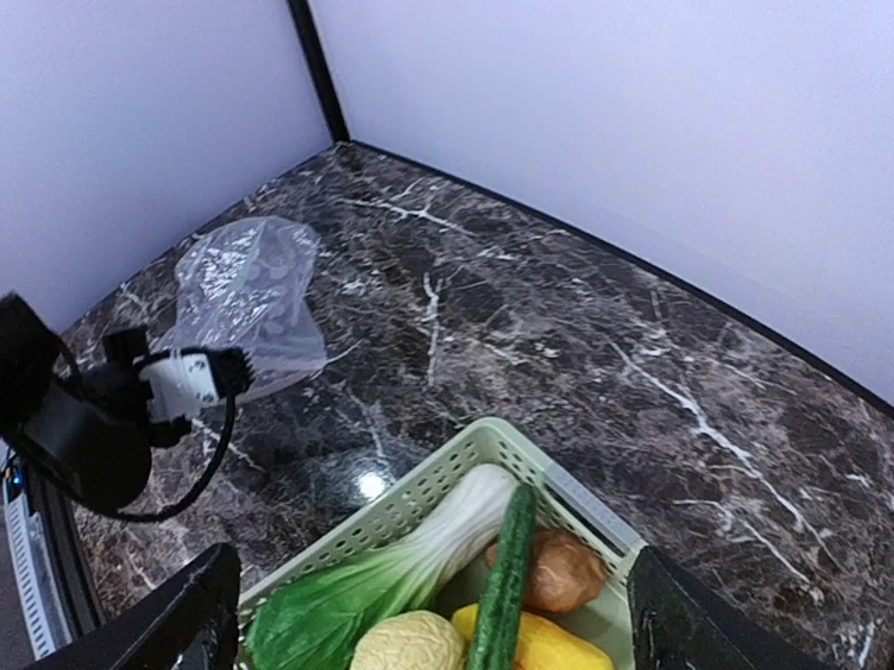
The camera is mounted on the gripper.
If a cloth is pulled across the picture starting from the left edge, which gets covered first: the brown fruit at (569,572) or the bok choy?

the bok choy

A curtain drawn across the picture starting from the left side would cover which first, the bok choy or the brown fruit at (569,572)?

the bok choy

